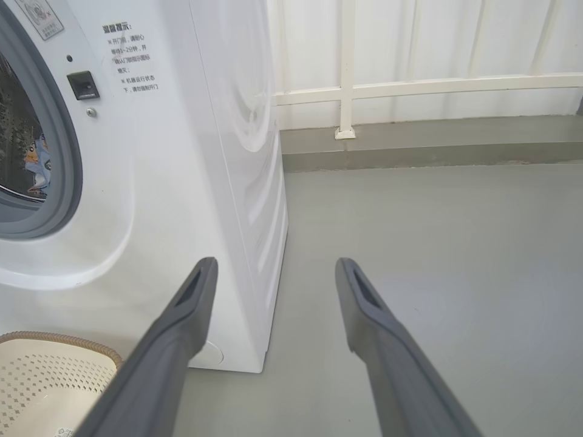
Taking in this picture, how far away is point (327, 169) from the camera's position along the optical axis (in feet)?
3.356

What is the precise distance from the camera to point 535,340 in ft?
1.653

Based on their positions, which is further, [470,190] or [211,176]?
[470,190]

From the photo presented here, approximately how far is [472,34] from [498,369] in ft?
3.094

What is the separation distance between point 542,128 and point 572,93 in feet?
0.771

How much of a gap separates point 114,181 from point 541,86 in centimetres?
123.7

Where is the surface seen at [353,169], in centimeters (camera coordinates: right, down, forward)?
(20.4, -16.3, 101.7)

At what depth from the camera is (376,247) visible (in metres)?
0.716

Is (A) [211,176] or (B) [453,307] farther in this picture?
(B) [453,307]

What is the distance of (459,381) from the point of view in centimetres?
46.2

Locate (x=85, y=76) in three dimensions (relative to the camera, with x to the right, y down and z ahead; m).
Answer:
(-0.171, -0.118, 0.229)

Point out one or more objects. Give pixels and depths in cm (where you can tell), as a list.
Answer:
- machine [277, 263]
- rail [454, 85]: 96.5 cm

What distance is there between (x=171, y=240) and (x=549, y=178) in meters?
1.030

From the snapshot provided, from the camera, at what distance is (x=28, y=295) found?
15.72 inches

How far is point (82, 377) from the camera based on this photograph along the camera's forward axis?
1.499 ft

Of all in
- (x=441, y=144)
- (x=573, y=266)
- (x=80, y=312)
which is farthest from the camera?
(x=441, y=144)

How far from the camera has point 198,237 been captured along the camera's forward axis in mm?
302

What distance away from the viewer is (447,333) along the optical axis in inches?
20.82
